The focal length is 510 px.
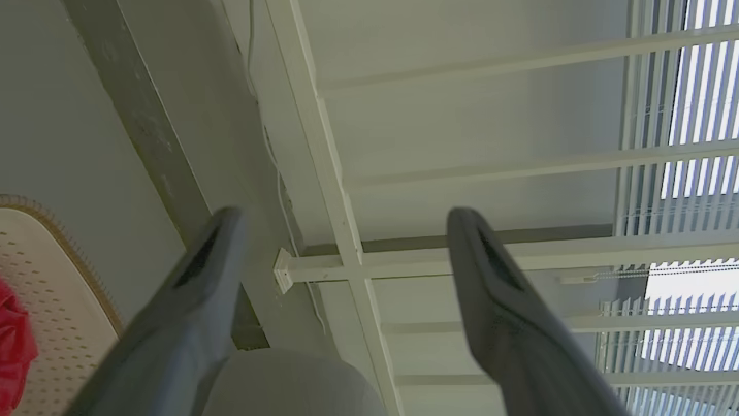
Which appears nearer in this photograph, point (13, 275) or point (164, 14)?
point (13, 275)

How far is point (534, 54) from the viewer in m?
0.74

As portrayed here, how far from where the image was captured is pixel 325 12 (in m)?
0.95

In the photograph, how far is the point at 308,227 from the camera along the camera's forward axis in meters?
1.20

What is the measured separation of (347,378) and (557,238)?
0.65 meters

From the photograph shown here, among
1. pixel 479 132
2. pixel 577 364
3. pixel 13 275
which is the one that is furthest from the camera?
pixel 479 132

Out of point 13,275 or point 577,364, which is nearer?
point 577,364

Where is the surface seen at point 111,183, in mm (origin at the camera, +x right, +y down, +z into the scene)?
(-357, -34, 672)

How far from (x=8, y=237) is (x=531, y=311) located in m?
0.47

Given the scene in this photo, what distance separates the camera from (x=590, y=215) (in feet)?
3.61

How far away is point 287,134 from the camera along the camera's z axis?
106.8 centimetres

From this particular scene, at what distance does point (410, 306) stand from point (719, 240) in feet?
2.16

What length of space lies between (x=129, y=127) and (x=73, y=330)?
333 millimetres

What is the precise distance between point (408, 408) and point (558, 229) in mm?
602

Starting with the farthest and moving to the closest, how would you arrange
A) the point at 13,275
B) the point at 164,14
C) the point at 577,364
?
the point at 164,14
the point at 13,275
the point at 577,364

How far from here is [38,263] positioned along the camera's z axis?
1.431ft

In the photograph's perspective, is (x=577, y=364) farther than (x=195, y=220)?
No

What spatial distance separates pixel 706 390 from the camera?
3.739ft

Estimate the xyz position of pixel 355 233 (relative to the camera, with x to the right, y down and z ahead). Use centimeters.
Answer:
(-2.9, 5.0, 98.2)

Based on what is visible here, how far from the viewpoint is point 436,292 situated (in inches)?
50.69

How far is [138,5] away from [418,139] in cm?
61.1

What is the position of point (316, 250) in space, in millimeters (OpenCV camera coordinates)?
(-129, 102, 1213)

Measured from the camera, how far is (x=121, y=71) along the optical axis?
25.84 inches
